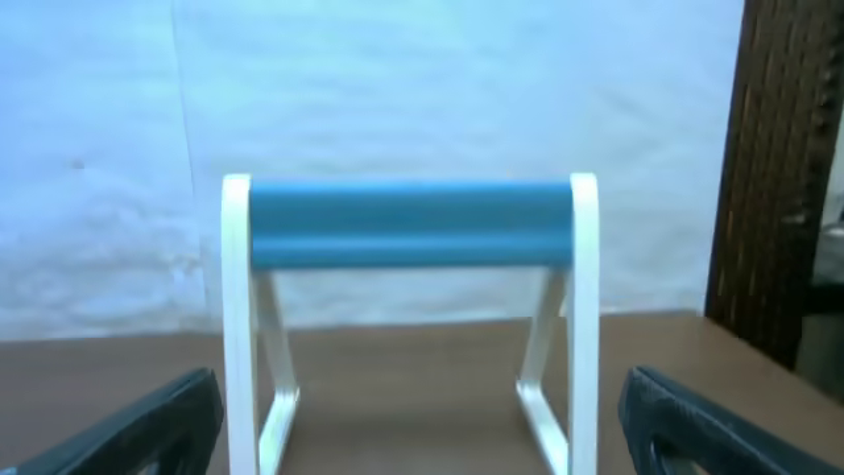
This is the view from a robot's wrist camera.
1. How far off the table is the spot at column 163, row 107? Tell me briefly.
Measured up from the table, the spot at column 163, row 107 is at 32.9 centimeters.
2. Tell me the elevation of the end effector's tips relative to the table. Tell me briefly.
The tool tip's height over the table is 28.3 centimeters.
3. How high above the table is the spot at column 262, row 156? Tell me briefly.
Measured up from the table, the spot at column 262, row 156 is at 26.3 centimeters.
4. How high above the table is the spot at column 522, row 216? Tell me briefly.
The spot at column 522, row 216 is 25.4 centimeters above the table.
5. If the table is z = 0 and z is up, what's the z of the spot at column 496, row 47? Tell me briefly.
The spot at column 496, row 47 is 41.2 centimeters above the table.
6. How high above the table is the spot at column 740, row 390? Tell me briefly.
The spot at column 740, row 390 is 0.0 centimeters above the table.
